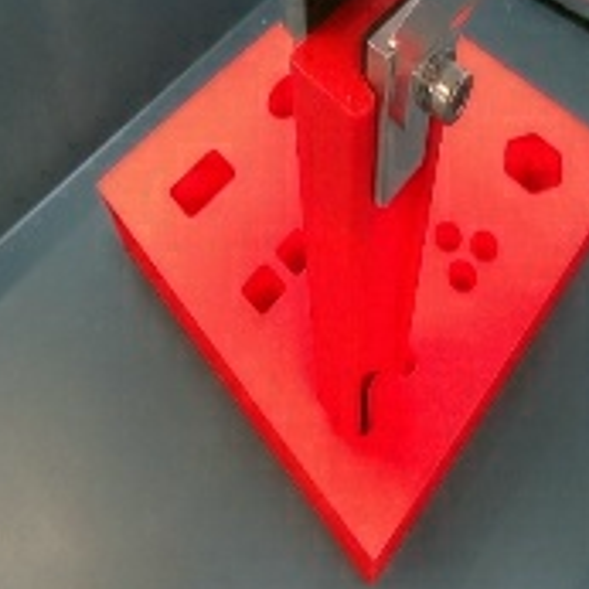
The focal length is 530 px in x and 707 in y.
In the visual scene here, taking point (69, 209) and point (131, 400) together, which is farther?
point (69, 209)

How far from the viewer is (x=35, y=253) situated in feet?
1.22

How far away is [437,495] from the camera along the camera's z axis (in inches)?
11.09

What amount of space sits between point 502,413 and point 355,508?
0.11 meters

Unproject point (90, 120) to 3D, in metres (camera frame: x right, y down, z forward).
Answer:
(-0.149, -0.096, 0.394)

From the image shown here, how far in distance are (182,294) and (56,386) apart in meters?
0.10

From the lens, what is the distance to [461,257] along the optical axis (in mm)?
278

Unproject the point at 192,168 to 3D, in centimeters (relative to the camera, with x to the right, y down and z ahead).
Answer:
(-6.1, -5.7, 32.1)

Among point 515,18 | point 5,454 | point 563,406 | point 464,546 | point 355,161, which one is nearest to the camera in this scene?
point 355,161

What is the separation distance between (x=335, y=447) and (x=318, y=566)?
5.8 centimetres

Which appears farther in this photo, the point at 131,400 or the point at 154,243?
the point at 131,400

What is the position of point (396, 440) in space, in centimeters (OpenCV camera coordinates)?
(4.7, 5.0, 24.5)

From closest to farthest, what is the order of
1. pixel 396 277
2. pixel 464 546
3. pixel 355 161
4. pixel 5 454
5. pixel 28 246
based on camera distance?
pixel 355 161 < pixel 396 277 < pixel 464 546 < pixel 5 454 < pixel 28 246

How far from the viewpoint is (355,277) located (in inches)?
6.26

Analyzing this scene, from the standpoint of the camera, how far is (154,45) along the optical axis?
0.41 m

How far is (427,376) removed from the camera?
0.26 meters

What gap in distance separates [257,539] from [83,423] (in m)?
0.12

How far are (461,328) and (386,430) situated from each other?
0.06 m

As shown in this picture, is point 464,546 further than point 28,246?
No

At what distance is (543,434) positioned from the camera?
288mm

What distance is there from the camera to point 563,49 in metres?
0.40

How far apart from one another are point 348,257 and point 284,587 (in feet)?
0.56

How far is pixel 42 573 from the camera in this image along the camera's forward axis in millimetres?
288
